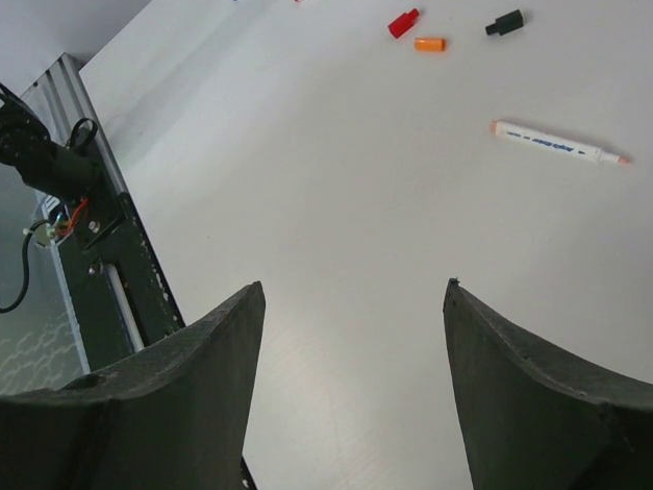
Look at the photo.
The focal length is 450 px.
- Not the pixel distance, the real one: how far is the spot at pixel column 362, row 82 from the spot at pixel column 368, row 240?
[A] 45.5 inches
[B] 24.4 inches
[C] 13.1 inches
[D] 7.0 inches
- [D]
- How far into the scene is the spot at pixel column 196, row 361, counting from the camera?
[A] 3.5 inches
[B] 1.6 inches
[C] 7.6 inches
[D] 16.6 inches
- [A]
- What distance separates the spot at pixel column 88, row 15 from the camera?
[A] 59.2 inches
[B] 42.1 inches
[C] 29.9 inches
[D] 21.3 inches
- [C]
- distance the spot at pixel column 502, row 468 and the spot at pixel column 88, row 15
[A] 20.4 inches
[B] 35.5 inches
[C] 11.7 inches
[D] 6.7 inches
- [B]
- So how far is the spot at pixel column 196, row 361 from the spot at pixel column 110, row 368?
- 0.6 inches
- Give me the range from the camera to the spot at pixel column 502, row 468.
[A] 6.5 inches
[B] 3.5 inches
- [B]
